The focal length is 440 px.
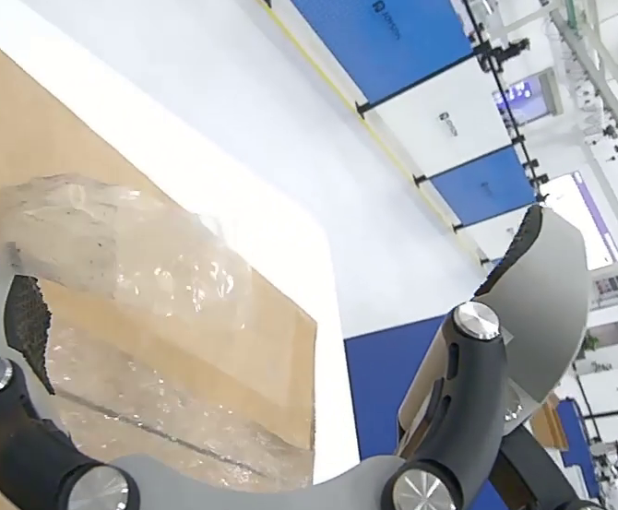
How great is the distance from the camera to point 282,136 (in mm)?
2396

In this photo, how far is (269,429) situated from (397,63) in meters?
3.532

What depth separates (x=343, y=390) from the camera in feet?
2.344

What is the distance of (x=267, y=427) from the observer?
28.1 centimetres

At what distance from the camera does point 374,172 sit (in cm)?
363.6

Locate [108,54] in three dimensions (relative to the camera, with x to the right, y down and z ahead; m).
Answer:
(-0.709, -0.671, 1.451)

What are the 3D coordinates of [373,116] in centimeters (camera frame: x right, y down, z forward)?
(47.9, -112.6, 375.7)

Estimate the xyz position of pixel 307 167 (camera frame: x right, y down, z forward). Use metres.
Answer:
(-0.055, -0.470, 2.552)

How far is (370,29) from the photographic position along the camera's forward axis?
10.330 ft

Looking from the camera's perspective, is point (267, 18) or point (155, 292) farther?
point (267, 18)

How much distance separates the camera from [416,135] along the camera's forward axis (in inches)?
155.91

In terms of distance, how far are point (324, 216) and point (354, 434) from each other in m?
1.868

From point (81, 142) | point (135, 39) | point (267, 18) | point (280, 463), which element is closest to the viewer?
point (81, 142)

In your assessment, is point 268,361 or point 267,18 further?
point 267,18

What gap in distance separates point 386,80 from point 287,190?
1.805 meters

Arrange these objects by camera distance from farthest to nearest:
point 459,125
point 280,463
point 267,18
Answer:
1. point 459,125
2. point 267,18
3. point 280,463

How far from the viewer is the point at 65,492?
0.063m

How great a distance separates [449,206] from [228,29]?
3.249m

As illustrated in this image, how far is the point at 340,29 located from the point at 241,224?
2.987 m

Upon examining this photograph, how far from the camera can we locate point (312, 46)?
323.6 cm

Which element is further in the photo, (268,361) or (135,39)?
(135,39)

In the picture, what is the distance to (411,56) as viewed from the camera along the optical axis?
10.946 feet

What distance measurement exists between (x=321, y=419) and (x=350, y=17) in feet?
10.089
